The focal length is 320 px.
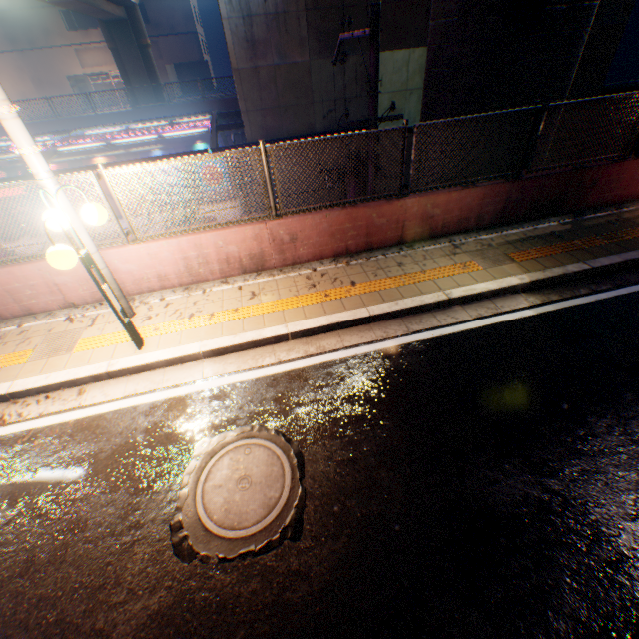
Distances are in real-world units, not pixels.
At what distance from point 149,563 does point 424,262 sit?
19.8 ft

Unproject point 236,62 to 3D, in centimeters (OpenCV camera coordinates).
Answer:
(-338, -1042, 1295)

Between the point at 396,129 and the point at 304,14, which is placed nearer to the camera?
the point at 396,129

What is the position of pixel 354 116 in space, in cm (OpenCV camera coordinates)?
(167, -959, 1508)

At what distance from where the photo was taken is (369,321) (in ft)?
17.4

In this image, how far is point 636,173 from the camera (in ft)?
23.1

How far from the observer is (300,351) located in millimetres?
5004

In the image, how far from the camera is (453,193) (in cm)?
636

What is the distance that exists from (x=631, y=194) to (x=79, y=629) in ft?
38.5

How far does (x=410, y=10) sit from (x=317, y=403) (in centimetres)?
1687

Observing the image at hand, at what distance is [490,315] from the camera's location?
5.29 m

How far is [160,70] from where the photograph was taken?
121 feet

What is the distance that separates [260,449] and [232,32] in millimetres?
15520

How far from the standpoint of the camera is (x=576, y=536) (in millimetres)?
2930

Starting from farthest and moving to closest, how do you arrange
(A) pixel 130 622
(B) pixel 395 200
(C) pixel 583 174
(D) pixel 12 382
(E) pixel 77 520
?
(C) pixel 583 174, (B) pixel 395 200, (D) pixel 12 382, (E) pixel 77 520, (A) pixel 130 622

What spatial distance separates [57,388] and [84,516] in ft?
7.20

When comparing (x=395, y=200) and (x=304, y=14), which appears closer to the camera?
(x=395, y=200)

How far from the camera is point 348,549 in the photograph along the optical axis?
3004mm

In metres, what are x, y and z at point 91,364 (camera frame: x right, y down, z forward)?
(-3.50, 0.70, 4.90)

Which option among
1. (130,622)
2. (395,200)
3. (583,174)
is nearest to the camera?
(130,622)

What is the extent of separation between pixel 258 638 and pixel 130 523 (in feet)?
5.63

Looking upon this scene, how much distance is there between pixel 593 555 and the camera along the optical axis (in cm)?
282

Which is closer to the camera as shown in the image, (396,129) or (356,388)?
(356,388)
